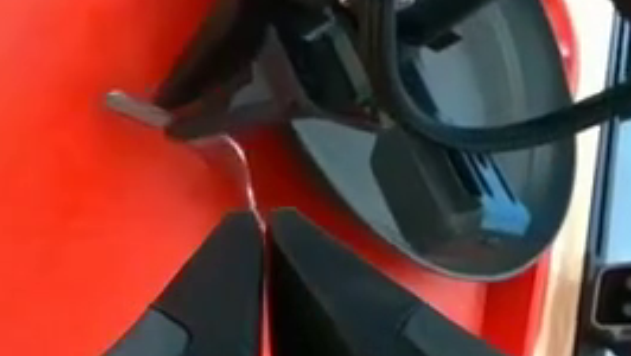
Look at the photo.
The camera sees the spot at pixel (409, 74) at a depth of 23 cm.
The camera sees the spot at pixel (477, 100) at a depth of 47 cm.
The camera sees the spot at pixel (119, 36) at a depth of 31 cm.
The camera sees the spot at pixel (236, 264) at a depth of 9 cm.
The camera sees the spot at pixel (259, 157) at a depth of 35 cm.
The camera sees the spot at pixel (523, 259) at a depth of 42 cm.
